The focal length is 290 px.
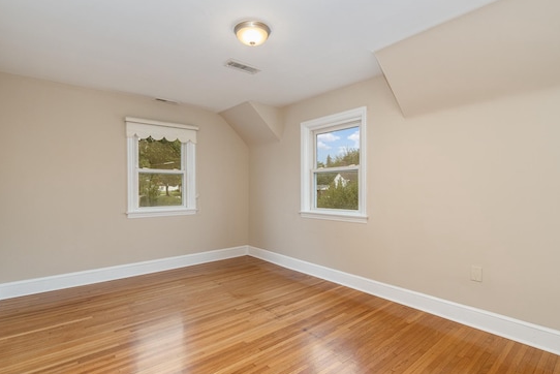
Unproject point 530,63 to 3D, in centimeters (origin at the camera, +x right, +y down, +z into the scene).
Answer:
(186, -91, 220)

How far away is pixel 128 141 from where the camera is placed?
12.8 ft

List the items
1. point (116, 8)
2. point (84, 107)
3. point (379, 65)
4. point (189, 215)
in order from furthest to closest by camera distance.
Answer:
point (189, 215), point (84, 107), point (379, 65), point (116, 8)

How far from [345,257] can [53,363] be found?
293 centimetres

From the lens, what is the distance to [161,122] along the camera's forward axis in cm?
414

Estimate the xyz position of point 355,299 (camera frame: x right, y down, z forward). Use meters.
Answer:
(0.84, 1.24, 3.15)

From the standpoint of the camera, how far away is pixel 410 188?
3.02 m

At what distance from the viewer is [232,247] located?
497cm

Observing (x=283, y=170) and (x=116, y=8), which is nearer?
(x=116, y=8)

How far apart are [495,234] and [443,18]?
70.4 inches

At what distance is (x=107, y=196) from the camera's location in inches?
148

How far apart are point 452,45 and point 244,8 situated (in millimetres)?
1651

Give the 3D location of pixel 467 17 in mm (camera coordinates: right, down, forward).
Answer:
(1353, -1223, 2135)

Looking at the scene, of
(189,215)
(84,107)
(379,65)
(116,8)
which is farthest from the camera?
(189,215)

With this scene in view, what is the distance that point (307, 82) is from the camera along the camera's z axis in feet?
11.3

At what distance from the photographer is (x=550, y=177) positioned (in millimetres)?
2208

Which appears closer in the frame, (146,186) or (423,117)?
(423,117)

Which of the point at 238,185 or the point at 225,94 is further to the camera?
the point at 238,185

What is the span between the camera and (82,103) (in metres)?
3.57

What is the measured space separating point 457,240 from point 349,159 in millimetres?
1534

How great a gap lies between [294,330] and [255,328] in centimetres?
34

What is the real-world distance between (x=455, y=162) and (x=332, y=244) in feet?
5.65

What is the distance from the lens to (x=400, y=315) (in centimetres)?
275
